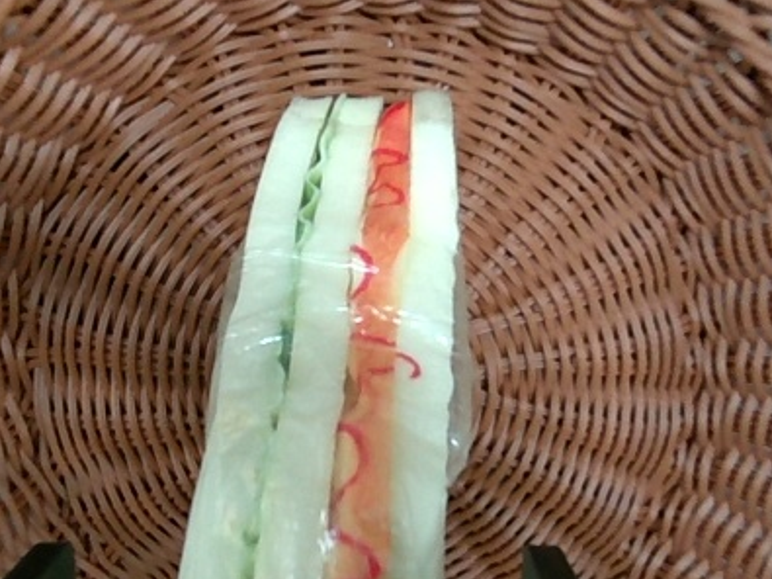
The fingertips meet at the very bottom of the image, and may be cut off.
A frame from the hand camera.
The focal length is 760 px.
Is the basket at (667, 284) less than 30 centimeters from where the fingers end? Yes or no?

Yes

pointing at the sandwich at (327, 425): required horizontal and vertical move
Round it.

Right by 1 centimeter and up by 3 centimeters

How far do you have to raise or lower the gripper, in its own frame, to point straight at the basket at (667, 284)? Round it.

Up by 5 centimeters

